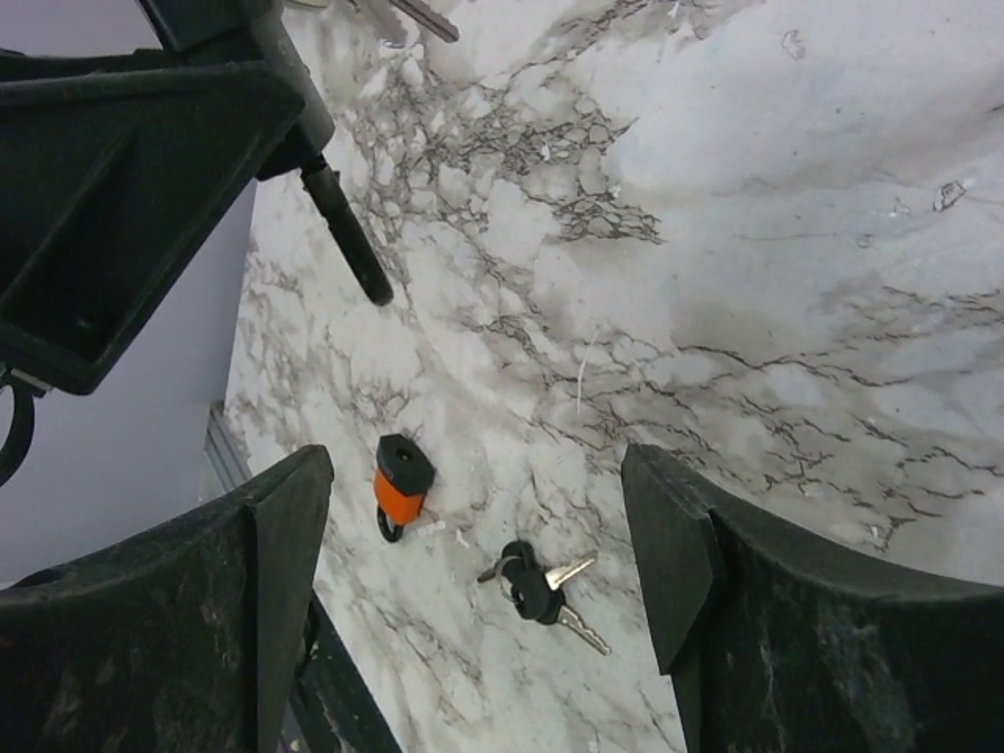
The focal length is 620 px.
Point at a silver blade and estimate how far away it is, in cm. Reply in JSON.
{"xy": [559, 576], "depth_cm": 29.6}
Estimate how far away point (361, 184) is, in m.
0.474
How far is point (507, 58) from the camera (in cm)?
33.9
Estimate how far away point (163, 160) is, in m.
0.135
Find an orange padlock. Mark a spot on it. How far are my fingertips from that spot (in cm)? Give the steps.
Where the fingertips would meet: at (476, 455), depth ≈ 14.9 cm
Orange padlock: at (405, 474), depth ≈ 37.8 cm
Forward = object depth - fingertip depth = 37.8 - 14.9 = 22.9 cm
Right of the fingertips ≈ -5.4 cm
Down from the fingertips ≈ 4.0 cm
Straight-line distance = √(forward² + right² + down²) = √(22.9² + (-5.4)² + 4.0²) = 23.9 cm
